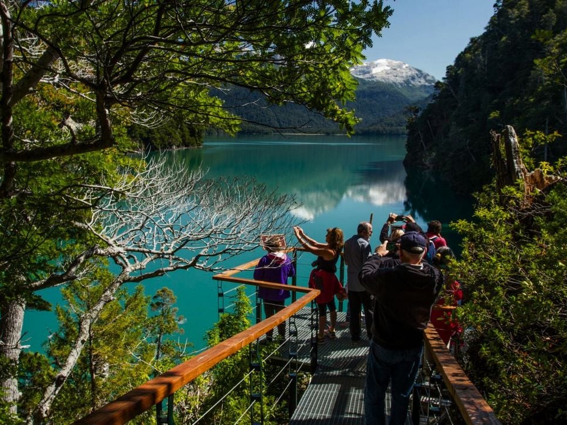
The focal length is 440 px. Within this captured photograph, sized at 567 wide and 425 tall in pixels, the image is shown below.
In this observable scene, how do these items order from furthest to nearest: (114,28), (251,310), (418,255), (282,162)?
1. (282,162)
2. (251,310)
3. (114,28)
4. (418,255)

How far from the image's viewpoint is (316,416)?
328 cm

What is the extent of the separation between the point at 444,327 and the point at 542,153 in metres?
25.7

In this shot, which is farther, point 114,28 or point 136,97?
point 114,28

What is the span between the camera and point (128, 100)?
2.88 metres

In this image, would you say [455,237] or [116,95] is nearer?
[116,95]

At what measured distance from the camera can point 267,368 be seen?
507 cm

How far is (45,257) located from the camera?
4793 mm

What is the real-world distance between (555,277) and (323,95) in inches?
71.0

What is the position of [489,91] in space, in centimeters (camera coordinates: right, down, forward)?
(2098, -1233, 4413)

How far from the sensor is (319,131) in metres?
3.86

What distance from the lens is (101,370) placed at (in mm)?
8551

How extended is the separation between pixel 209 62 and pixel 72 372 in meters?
6.84

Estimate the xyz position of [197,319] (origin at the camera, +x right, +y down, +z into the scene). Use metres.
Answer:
(-2.69, 3.34, 13.75)

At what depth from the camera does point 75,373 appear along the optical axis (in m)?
8.15

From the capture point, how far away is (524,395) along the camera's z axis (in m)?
3.44

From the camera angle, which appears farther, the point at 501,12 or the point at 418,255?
the point at 501,12

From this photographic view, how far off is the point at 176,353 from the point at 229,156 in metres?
58.7

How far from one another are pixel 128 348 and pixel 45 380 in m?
1.69

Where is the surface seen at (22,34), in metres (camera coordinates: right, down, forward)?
(-3.04, -2.07, 5.15)

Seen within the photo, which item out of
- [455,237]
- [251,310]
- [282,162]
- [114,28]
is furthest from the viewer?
[282,162]

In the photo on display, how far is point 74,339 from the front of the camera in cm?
884

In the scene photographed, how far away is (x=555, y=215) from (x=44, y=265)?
4036mm
